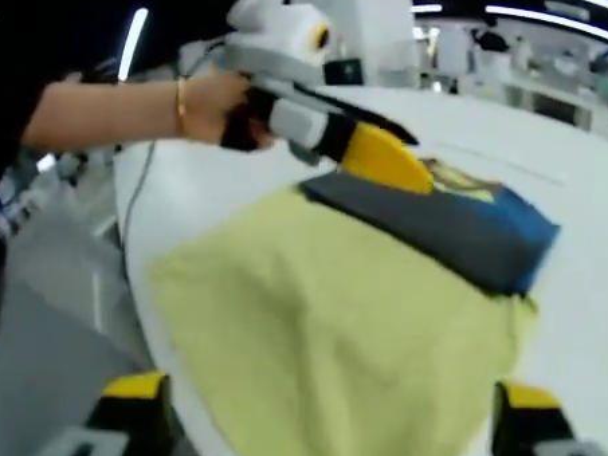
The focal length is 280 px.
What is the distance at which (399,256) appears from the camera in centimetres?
26.3

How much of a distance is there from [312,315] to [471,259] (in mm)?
159

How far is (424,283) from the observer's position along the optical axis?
229 mm

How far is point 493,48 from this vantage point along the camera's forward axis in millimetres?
2732

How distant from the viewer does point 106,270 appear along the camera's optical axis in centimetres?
36.7

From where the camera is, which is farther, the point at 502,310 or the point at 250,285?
the point at 250,285

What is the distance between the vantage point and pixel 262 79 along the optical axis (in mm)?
175

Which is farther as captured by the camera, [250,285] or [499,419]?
[250,285]

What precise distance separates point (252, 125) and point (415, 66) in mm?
2710

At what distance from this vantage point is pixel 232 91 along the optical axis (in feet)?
0.618

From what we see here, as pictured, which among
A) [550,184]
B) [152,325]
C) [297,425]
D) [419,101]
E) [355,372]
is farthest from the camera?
[419,101]

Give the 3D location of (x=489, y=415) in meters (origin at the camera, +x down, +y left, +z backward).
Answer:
(0.118, -0.117, -0.121)

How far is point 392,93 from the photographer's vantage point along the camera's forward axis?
3.475 ft

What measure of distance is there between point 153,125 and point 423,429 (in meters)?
0.316

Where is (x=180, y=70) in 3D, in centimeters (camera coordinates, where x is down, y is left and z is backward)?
(-336.7, 265.5, -489.8)

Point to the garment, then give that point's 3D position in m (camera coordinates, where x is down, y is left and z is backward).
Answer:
(457,225), at (-0.005, -0.168, -0.279)

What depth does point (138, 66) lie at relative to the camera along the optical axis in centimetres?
430.5

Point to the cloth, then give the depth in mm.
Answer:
(329, 346), 195 mm

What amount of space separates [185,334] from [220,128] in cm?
18.4
